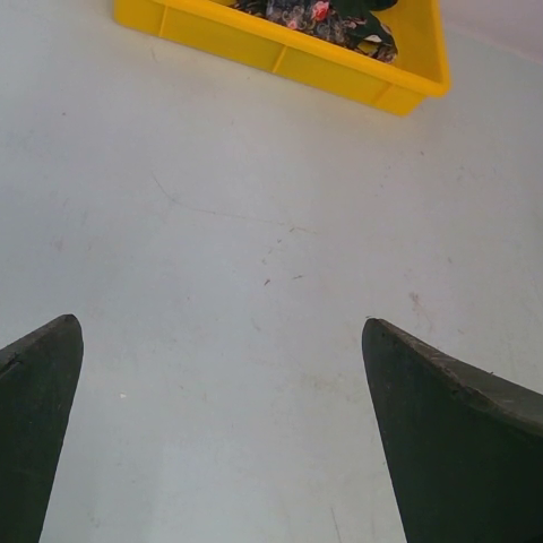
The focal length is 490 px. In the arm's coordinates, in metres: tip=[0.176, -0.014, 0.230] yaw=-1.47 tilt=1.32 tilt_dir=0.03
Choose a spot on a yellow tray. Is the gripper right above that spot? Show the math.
Yellow tray: pixel (287, 55)
Where the gripper would land: (131, 425)
Error right in the image ≈ 0.127 m
Error up in the image ≈ 0.368 m
Image right, in the arm's axes = (cos(yaw), sin(yaw)) = (cos(-1.47), sin(-1.47)) = (0.101, -0.995)
Image up, in the arm's axes = (-sin(yaw), cos(yaw)) = (0.995, 0.101)
Move = error right × image right + error up × image up = 0.127 × (0.101, -0.995) + 0.368 × (0.995, 0.101) = (0.379, -0.089) m
Goal = tip + move = (0.176, -0.014) + (0.379, -0.089) = (0.555, -0.103) m
Length of the move = √(0.379² + (-0.089)²) = 0.389 m
Lined up (within 0.02 m)? 0.389 ≥ 0.02, so no
